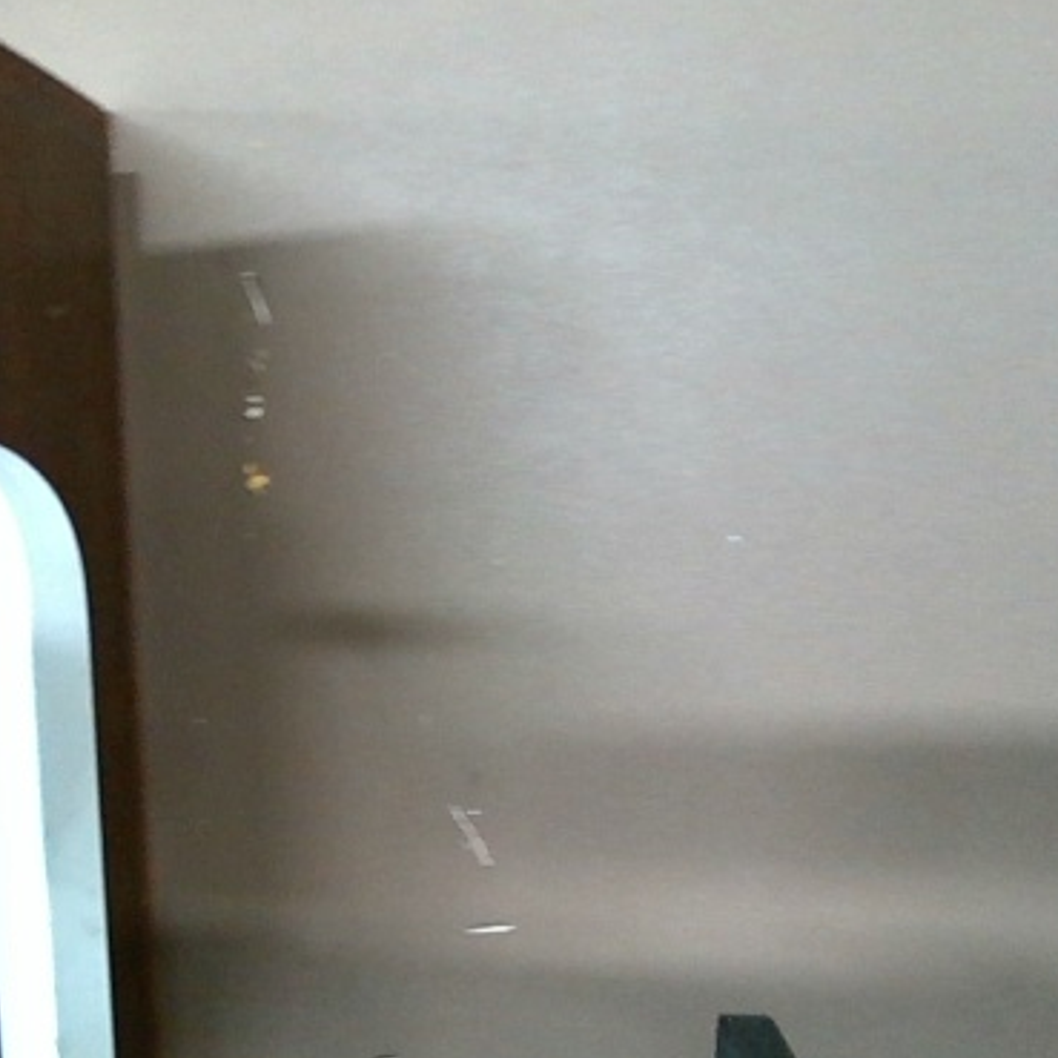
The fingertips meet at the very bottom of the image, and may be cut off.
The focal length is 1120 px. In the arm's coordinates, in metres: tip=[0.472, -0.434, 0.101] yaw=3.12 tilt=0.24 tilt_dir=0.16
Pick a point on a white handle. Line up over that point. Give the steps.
White handle: at (38, 870)
Where the gripper would land: (528, 816)
Offset right in the image ≈ -0.027 m
Offset up in the image ≈ 0.039 m (as if seen from straight overhead; perspective puts the point's pixel below the landing spot)
Image right, in the arm's axes = (cos(yaw), sin(yaw)) = (cos(3.12), sin(3.12)) = (-1.000, 0.022)
Image up, in the arm's axes = (-sin(yaw), cos(yaw)) = (-0.022, -1.000)
Move = offset right × image right + offset up × image up = -0.027 × (-1.000, 0.022) + 0.039 × (-0.022, -1.000) = (0.026, -0.040) m
Target = tip + move = (0.472, -0.434) + (0.026, -0.040) = (0.498, -0.474) m
Distance to move = √(0.026² + (-0.040)²) = 0.048 m
Lined up already (within 0.02 m)? 0.048 ≥ 0.02, so no
